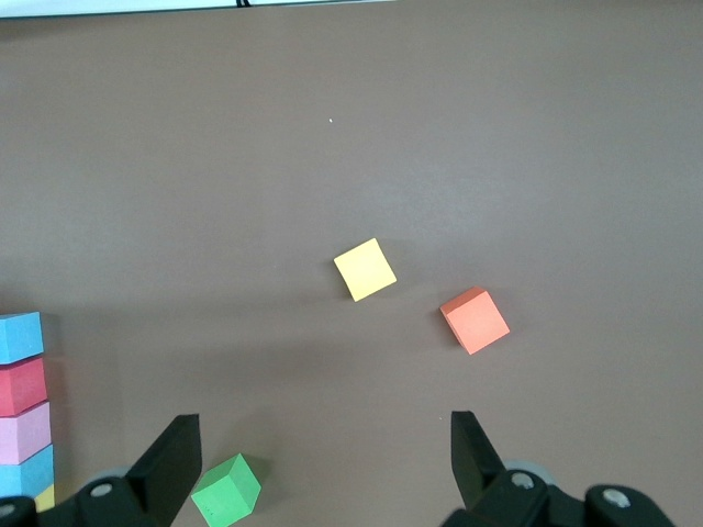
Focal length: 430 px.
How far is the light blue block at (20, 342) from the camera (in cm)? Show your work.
Physical size ~ 6.2 cm
Opposite edges: (19, 314), (22, 358)
Size in the image = sqrt((22 - 19)**2 + (358 - 314)**2) = 44 px
Distance = focal length * physical size / size in the image = 430 * 6.2 / 44 = 60.6 cm
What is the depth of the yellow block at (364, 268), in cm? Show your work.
Physical size ~ 6.2 cm
Opposite edges: (354, 248), (376, 291)
Size in the image = sqrt((376 - 354)**2 + (291 - 248)**2) = 48 px
Distance = focal length * physical size / size in the image = 430 * 6.2 / 48 = 55.5 cm
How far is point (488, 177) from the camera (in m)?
0.596
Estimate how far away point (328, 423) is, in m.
0.616
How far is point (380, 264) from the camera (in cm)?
54.1
